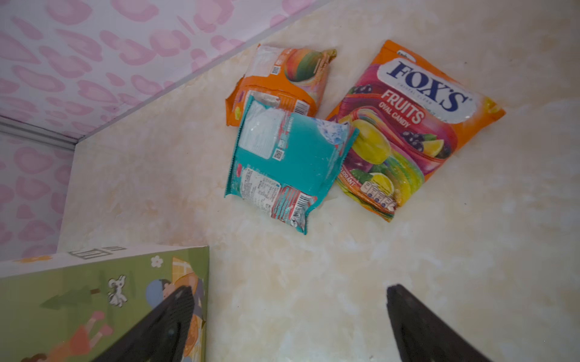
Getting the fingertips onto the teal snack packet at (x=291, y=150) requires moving 0.6 cm to the right, 1.3 cm up and 16.4 cm forward.
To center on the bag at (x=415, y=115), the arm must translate right.
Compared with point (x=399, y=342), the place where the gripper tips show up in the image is higher.
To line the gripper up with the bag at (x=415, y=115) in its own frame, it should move 12.6 cm to the right and 5.4 cm up.
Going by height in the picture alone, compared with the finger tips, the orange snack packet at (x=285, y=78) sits higher.
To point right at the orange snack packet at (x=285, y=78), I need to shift 0.1 cm to the left and 8.2 cm up.
